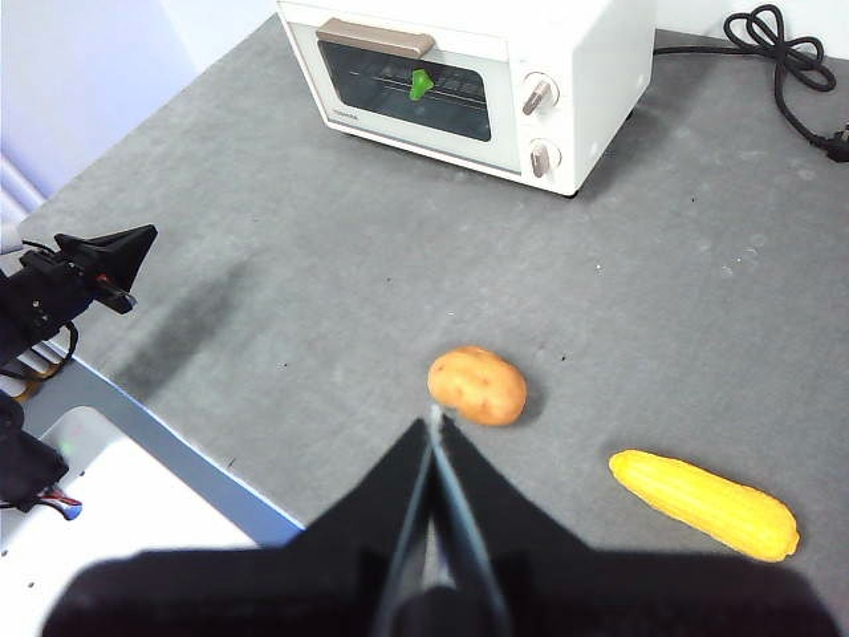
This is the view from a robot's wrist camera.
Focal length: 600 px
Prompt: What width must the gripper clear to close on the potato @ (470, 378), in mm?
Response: 60 millimetres.

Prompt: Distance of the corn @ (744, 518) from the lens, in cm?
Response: 42.4 centimetres.

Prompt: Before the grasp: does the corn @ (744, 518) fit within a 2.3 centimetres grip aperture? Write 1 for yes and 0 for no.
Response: 0

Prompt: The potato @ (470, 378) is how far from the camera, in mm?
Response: 509 millimetres.

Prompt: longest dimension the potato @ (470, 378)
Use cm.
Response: 8.7 centimetres.

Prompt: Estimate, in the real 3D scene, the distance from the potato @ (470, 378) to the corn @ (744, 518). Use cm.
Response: 22.5 centimetres.

